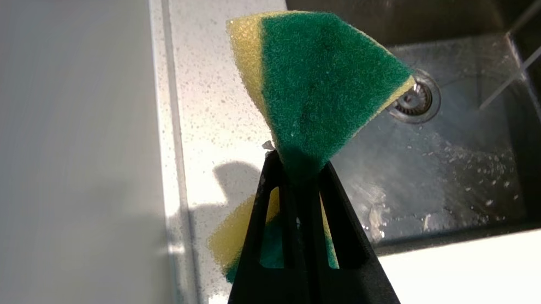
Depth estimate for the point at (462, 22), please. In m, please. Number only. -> 0.673
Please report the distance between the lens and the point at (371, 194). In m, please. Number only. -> 0.618
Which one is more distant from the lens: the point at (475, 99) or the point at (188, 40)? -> point at (475, 99)
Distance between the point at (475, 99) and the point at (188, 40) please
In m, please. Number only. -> 0.547
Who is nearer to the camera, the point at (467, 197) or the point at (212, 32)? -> point at (212, 32)
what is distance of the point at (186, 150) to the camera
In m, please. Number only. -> 0.417
